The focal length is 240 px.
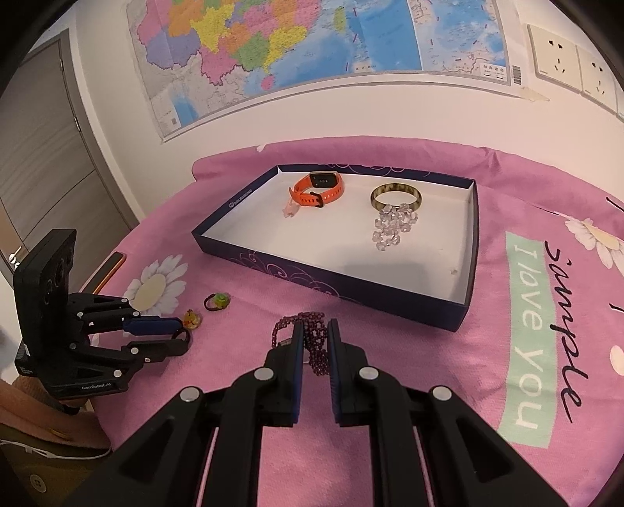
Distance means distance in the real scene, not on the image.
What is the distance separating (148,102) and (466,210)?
923 mm

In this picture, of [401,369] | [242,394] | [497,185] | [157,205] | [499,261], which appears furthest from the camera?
[157,205]

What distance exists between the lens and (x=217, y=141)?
0.520 m

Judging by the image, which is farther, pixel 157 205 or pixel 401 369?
pixel 157 205

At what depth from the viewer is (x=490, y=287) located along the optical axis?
0.520ft

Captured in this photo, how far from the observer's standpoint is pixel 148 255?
0.331m

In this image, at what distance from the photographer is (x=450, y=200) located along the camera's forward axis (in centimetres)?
24.8

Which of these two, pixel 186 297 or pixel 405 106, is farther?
pixel 405 106

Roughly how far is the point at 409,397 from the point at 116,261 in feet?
1.622

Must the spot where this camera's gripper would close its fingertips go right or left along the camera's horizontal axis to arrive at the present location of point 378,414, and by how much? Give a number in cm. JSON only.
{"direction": "right", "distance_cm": 1.8}

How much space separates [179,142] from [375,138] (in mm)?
609

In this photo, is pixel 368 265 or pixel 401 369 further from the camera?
pixel 368 265

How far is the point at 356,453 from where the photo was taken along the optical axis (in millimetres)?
107

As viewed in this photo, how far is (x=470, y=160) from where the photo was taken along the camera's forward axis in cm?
26.9

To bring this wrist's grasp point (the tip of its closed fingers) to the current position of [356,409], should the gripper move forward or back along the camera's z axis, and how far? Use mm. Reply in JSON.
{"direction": "back", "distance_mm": 62}

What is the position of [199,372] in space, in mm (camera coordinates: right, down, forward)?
(-93, 84, 167)

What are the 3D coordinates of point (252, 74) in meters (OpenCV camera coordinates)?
(-0.120, -0.386, 0.342)

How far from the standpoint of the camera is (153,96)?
18.86 inches

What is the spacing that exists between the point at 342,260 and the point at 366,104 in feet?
0.918

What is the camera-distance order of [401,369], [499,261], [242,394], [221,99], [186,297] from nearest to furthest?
[242,394] < [401,369] < [499,261] < [186,297] < [221,99]

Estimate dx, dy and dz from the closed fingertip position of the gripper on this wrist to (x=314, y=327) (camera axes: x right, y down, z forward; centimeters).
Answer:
(-0.1, -0.4, 0.2)

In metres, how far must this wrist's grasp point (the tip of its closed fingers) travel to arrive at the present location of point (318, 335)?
0.002

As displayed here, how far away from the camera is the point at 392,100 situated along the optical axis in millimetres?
285

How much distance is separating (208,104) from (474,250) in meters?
0.617

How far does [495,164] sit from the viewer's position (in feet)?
0.813

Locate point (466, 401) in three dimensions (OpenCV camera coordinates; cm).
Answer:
(9.4, 8.0, 10.8)

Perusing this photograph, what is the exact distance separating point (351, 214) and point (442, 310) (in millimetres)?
165
